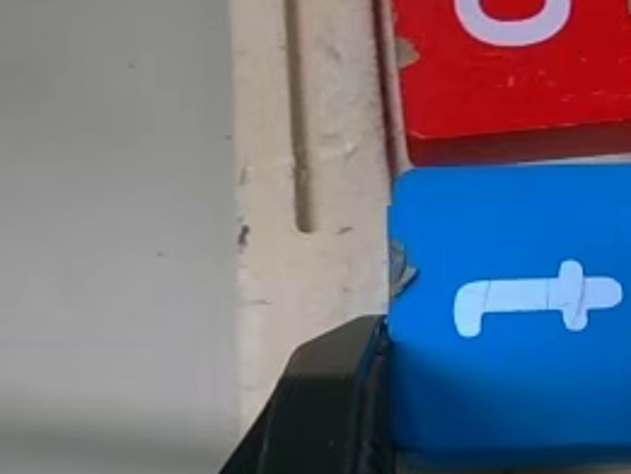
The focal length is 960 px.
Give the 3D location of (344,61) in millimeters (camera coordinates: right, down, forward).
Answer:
(4, -22, 120)

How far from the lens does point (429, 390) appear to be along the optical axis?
0.298 feet

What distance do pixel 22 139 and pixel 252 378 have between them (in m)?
0.042

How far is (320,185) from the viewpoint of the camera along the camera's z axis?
11.5 cm

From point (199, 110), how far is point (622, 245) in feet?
0.180

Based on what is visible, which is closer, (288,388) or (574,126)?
(288,388)

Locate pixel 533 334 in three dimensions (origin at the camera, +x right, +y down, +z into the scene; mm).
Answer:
(21, 9, 91)

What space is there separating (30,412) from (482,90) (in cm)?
6.1

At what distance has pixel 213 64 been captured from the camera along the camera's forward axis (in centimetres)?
12.3

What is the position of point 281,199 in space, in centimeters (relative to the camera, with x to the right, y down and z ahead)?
(-0.4, -0.4, 11.5)

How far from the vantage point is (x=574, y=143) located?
10.5 cm

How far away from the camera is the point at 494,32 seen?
108mm

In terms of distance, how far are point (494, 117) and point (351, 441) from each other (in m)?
0.046

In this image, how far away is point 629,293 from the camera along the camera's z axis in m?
0.091

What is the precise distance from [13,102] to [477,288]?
0.214 feet

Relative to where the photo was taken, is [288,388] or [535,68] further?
[535,68]

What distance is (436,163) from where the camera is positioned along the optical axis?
0.107 metres

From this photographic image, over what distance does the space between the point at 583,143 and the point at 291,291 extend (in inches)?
1.47

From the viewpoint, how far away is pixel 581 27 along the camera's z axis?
4.20 inches

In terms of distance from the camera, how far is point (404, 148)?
11.4cm
